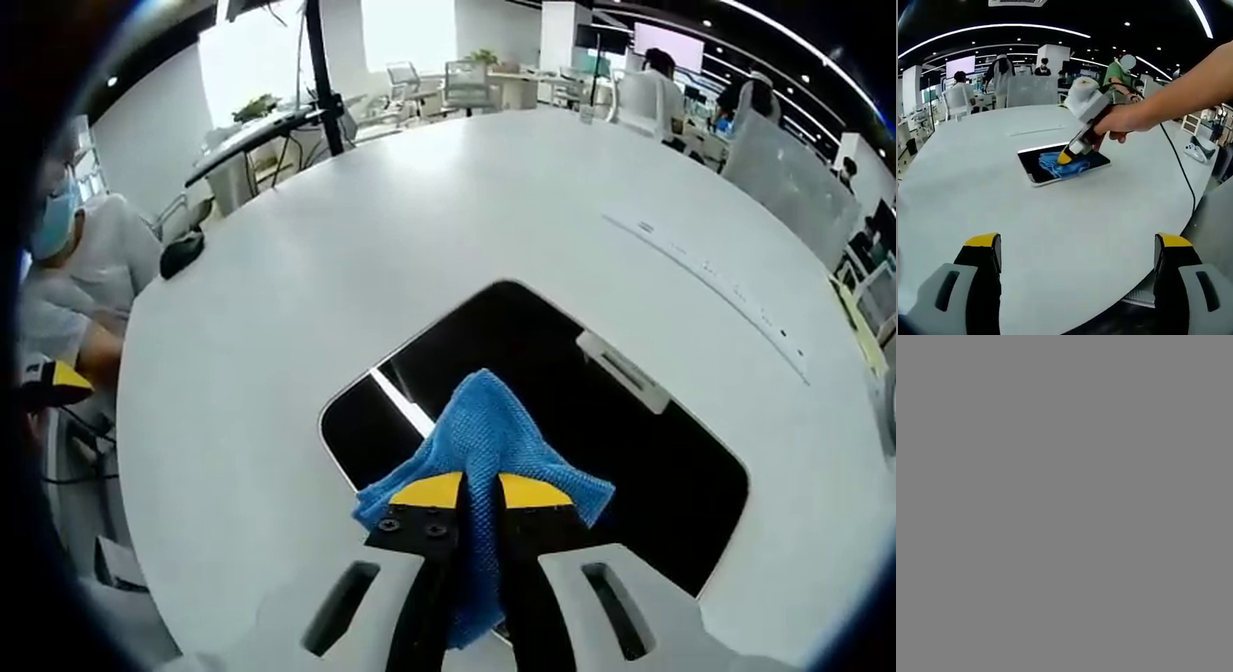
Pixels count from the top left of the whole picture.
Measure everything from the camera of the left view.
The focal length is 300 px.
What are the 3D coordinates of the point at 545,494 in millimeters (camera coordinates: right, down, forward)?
(28, 53, 91)

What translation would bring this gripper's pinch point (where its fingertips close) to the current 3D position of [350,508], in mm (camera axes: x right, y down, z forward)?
(-71, 33, 3)

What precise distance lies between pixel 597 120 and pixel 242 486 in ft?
3.558

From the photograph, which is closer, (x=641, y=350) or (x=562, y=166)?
(x=641, y=350)

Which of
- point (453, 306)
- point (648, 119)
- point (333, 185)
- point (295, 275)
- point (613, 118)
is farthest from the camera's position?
point (613, 118)

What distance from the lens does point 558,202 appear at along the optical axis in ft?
0.971

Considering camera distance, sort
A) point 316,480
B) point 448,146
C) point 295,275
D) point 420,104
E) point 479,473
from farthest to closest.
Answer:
point 420,104 → point 448,146 → point 295,275 → point 316,480 → point 479,473

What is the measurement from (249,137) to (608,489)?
693mm

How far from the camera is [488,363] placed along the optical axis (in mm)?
174

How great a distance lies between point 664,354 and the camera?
0.179 meters

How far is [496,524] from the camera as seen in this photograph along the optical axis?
0.310 feet

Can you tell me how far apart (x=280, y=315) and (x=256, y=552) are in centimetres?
18.0

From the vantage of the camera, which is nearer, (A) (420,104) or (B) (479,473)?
(B) (479,473)

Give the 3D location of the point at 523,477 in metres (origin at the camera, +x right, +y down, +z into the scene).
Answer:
(0.023, 0.053, 0.105)

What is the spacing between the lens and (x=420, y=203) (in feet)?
0.976

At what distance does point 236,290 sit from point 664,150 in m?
0.952

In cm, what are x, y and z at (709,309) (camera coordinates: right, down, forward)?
(22.7, -3.0, 20.3)

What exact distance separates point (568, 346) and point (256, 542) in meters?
0.231

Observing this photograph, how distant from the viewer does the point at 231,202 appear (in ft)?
4.460

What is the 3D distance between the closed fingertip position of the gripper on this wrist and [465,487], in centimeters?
2.4

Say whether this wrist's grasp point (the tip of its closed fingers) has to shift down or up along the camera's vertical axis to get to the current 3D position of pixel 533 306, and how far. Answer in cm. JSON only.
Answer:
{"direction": "up", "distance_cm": 7.9}

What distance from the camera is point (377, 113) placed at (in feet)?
10.995

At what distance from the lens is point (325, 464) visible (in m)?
0.144

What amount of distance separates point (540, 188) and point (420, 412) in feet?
0.985

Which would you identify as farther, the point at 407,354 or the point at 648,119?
the point at 648,119

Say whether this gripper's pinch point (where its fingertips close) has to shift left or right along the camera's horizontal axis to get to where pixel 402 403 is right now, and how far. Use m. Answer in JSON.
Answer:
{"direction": "left", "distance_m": 0.046}

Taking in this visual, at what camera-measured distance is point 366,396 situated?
0.536 ft
